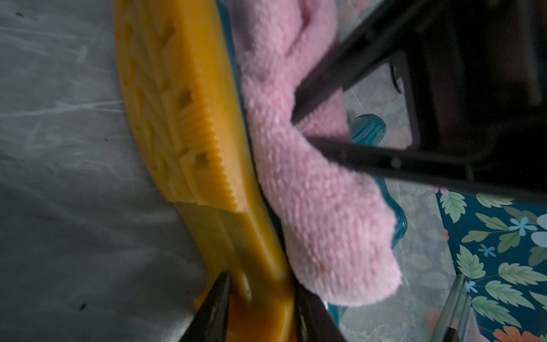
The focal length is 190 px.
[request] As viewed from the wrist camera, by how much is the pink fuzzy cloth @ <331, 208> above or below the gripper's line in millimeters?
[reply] Up 47 mm.
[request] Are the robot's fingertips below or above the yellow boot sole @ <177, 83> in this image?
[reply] Below.
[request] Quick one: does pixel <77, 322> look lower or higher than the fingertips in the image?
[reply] Lower.
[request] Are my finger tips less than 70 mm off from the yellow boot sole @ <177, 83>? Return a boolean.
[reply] False
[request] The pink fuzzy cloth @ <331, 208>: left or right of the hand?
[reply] Right.
